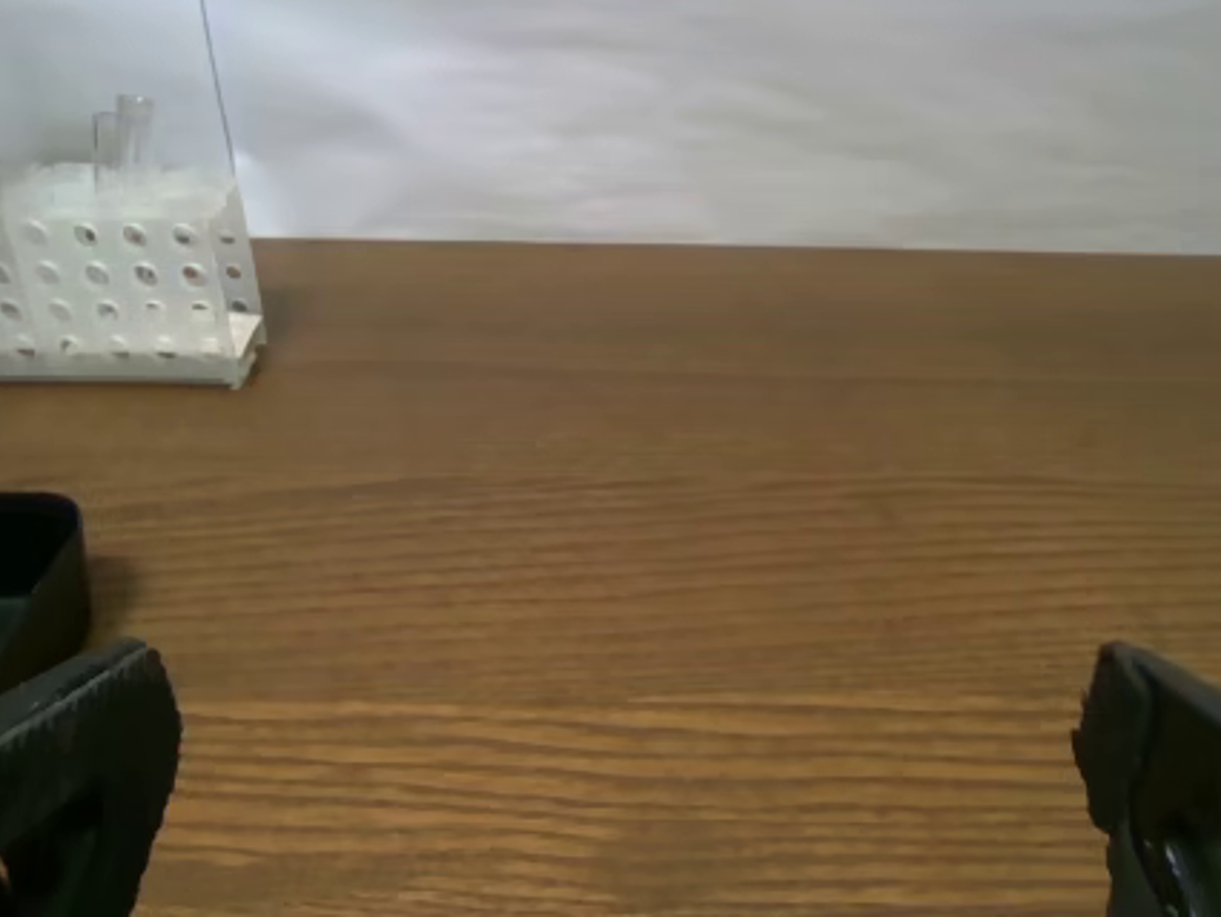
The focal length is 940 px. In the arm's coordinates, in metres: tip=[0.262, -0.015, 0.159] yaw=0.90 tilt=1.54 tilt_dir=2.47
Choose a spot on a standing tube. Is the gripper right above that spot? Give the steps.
Standing tube: at (127, 133)
Spot straight below the gripper: below the picture
Offset right in the picture ~ -0.233 m
Offset up in the picture ~ 0.359 m
Picture right, in the arm's axes = (cos(yaw), sin(yaw)) = (cos(0.90), sin(0.90)) = (0.622, 0.783)
Picture up, in the arm's axes = (-sin(yaw), cos(yaw)) = (-0.783, 0.622)
Move = offset right * picture right + offset up * picture up = -0.233 * (0.622, 0.783) + 0.359 * (-0.783, 0.622) = (-0.426, 0.041) m
Target = tip + move = (0.262, -0.015) + (-0.426, 0.041) = (-0.164, 0.026) m
Length of the move = sqrt((-0.426)**2 + 0.041**2) = 0.428 m
Lined up (within 0.02 m)? 0.428 >= 0.02, so no
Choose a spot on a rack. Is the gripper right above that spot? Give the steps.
Rack: at (35, 279)
Spot straight below the gripper: below the picture
Offset right in the picture ~ -0.273 m
Offset up in the picture ~ 0.327 m
Picture right, in the arm's axes = (cos(yaw), sin(yaw)) = (cos(0.90), sin(0.90)) = (0.622, 0.783)
Picture up, in the arm's axes = (-sin(yaw), cos(yaw)) = (-0.783, 0.622)
Move = offset right * picture right + offset up * picture up = -0.273 * (0.622, 0.783) + 0.327 * (-0.783, 0.622) = (-0.426, -0.010) m
Target = tip + move = (0.262, -0.015) + (-0.426, -0.010) = (-0.164, -0.025) m
Length of the move = sqrt((-0.426)**2 + (-0.010)**2) = 0.426 m
Lined up (within 0.02 m)? 0.426 >= 0.02, so no
